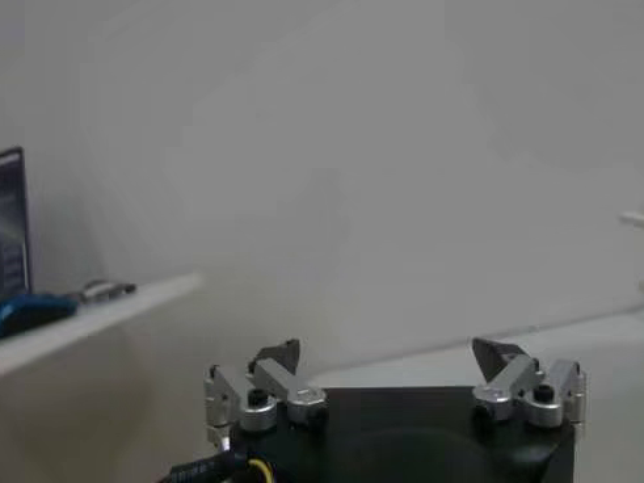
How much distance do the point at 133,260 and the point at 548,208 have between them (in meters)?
0.673

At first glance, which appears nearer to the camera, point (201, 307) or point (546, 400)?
point (546, 400)

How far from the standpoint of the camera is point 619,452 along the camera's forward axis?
32.9 centimetres

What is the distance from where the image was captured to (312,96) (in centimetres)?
65.6

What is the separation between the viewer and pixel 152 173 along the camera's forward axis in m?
0.736

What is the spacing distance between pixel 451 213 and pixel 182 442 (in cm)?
61.5

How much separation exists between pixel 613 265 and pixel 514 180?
188 mm

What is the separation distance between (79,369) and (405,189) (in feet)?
2.187

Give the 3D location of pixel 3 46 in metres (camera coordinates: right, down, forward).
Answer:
(-0.528, -0.324, 0.772)

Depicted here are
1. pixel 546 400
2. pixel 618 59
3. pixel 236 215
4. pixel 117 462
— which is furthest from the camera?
pixel 117 462

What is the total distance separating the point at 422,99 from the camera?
617 millimetres

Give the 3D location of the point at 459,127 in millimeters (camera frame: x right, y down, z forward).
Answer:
(200, -164, 609)

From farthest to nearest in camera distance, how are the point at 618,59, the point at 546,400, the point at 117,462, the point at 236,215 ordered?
the point at 117,462 > the point at 236,215 > the point at 618,59 > the point at 546,400

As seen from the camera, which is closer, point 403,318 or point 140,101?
point 403,318

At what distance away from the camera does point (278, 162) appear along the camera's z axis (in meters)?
0.682

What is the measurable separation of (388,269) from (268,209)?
8.38 inches

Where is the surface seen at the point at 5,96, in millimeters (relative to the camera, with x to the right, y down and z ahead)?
(-534, -246, 784)

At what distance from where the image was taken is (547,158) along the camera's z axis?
0.585 m

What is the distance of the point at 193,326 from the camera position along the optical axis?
29.61 inches

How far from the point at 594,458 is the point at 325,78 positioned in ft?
1.877

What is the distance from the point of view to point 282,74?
663 mm

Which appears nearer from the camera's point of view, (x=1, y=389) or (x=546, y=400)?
(x=546, y=400)

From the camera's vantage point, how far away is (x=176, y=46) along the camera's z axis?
698 mm
